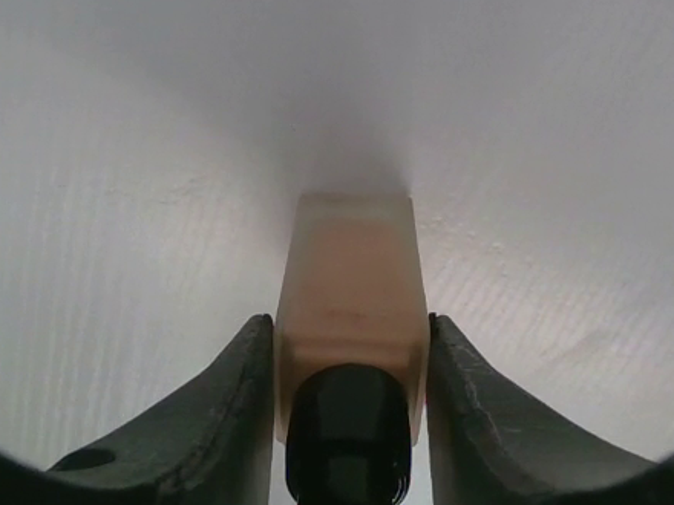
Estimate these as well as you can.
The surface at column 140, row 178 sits 0.183 meters from the camera.
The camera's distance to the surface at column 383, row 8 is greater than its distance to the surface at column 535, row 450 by 0.088 meters.
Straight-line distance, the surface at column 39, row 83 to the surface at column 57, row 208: 0.036 meters.
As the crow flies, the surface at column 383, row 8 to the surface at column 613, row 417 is 0.160 meters.
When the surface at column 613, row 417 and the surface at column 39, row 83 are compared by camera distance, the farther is the surface at column 613, row 417.
